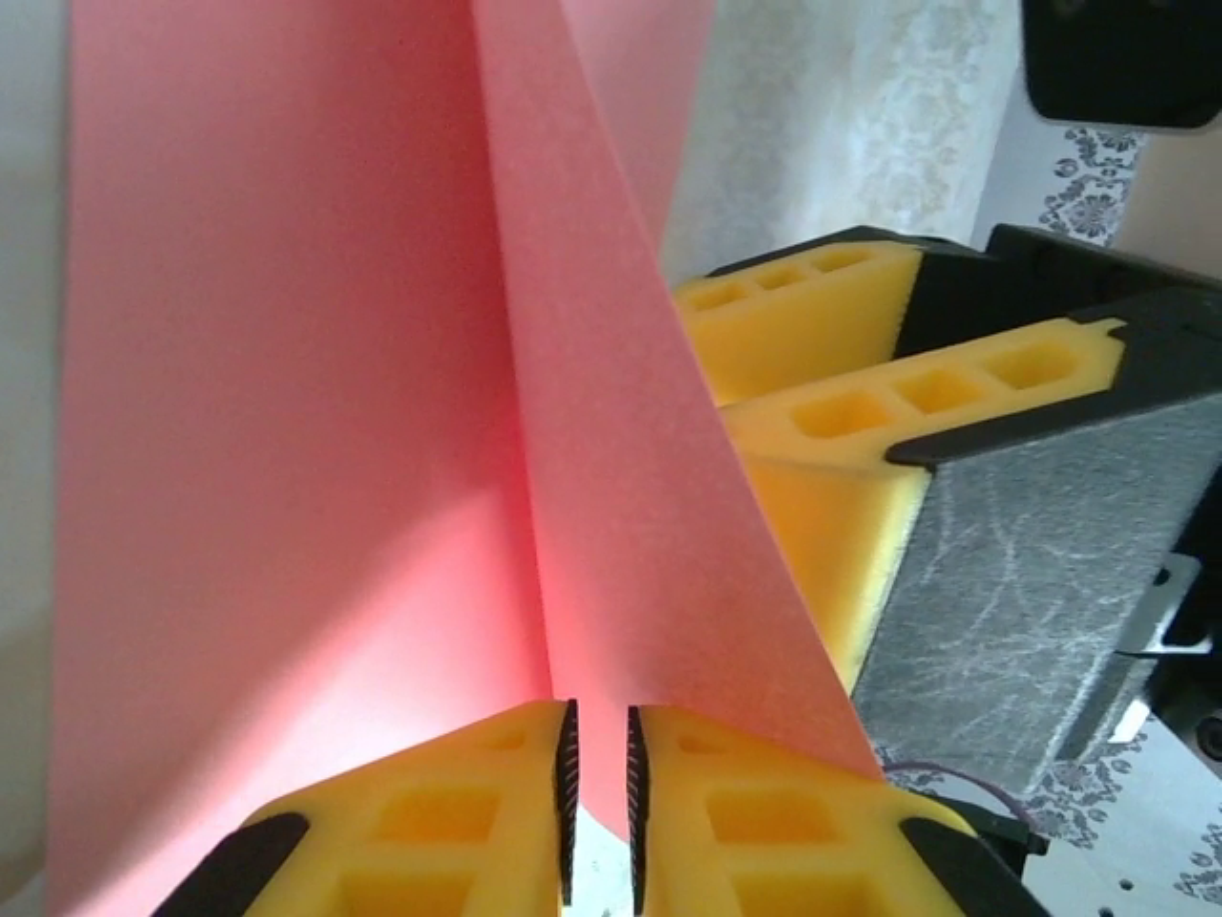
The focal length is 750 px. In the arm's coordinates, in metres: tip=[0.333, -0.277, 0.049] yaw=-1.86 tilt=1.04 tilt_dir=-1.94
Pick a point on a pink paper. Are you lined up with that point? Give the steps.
Pink paper: pixel (673, 606)
Going straight down, the gripper lands at: (404, 642)
Error right in the picture ≈ 0.006 m
Error up in the picture ≈ 0.019 m
Picture right, in the arm's axes = (cos(yaw), sin(yaw)) = (cos(-1.86), sin(-1.86)) = (-0.285, -0.958)
Picture up, in the arm's axes = (-sin(yaw), cos(yaw)) = (0.958, -0.285)
Move = error right × picture right + error up × picture up = 0.006 × (-0.285, -0.958) + 0.019 × (0.958, -0.285) = (0.016, -0.011) m
Target = tip + move = (0.333, -0.277) + (0.016, -0.011) = (0.349, -0.288) m
Distance to move = √(0.016² + (-0.011)²) = 0.019 m
Lined up (within 0.02 m)? 0.019 < 0.02, so yes
